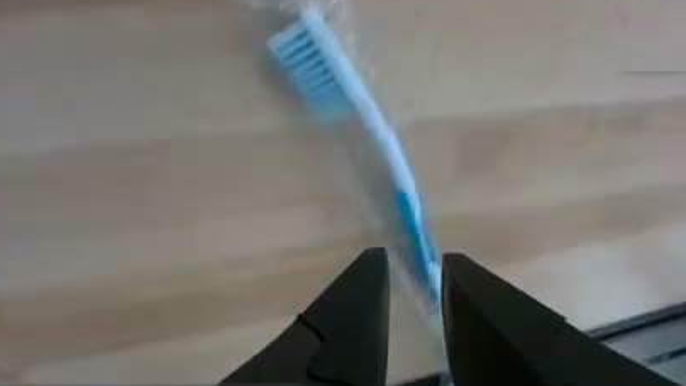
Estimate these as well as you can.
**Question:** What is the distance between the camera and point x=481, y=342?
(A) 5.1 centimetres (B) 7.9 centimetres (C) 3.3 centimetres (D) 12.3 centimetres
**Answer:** (B)

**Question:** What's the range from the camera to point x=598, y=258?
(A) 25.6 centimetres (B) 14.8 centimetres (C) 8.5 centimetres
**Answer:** (A)

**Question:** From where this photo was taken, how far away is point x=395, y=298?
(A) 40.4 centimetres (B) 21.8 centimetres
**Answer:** (B)

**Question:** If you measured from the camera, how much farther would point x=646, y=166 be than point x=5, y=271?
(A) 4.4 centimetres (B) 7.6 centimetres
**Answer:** (B)

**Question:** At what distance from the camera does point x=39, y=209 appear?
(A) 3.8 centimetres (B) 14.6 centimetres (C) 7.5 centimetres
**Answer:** (B)

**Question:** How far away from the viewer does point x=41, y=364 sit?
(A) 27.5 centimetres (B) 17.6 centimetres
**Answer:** (B)

